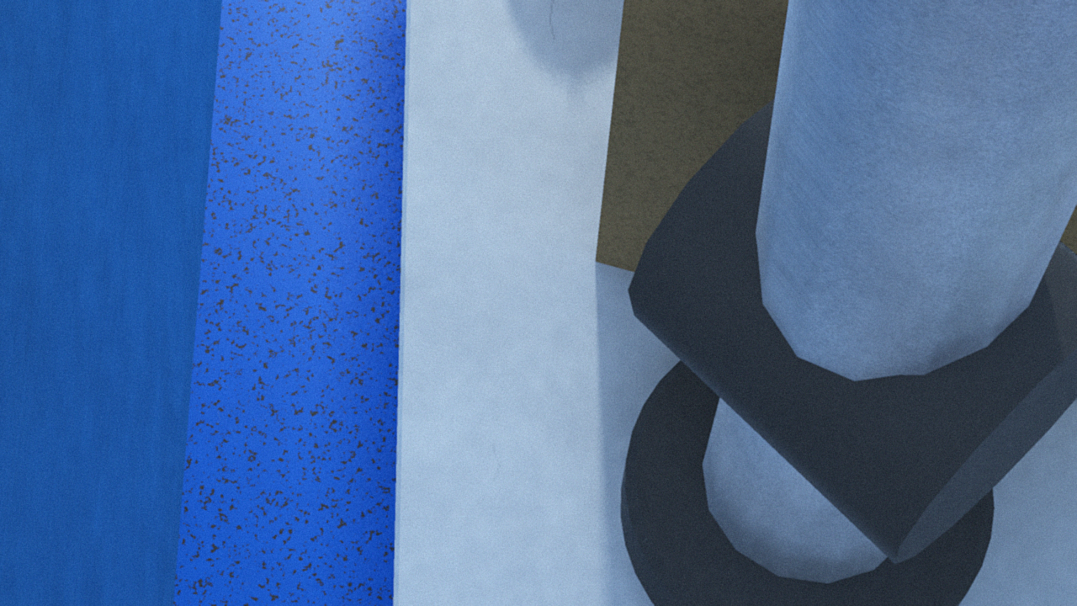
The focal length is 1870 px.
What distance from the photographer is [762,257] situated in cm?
54.5

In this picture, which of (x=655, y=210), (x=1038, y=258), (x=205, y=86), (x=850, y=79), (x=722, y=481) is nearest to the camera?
(x=850, y=79)

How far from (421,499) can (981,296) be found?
30.7 centimetres

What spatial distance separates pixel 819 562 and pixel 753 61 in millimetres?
182

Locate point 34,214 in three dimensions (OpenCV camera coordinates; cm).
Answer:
(-26.7, -4.7, 99.5)

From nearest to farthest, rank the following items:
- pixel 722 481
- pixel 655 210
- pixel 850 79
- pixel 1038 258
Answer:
pixel 850 79, pixel 1038 258, pixel 722 481, pixel 655 210

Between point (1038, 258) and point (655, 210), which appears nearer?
point (1038, 258)

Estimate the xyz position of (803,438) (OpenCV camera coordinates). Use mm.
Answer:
(80, 41, 564)

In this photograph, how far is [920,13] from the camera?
38.0cm

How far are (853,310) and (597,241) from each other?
0.281 m

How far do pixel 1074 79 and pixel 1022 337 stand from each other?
0.488 feet

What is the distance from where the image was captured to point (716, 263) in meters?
0.563

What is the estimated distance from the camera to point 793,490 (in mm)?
630

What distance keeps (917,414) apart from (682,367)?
8.11 inches

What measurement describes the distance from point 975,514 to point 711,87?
192 millimetres

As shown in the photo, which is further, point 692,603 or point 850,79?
point 692,603

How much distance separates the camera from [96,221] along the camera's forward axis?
3.789 feet

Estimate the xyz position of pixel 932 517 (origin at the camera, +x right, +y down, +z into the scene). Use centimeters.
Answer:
(11.8, 6.4, 56.2)

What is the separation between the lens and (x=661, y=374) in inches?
30.34

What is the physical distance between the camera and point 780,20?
623 millimetres

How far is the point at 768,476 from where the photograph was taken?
633mm

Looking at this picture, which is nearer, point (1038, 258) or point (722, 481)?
point (1038, 258)

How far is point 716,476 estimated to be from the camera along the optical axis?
681 millimetres
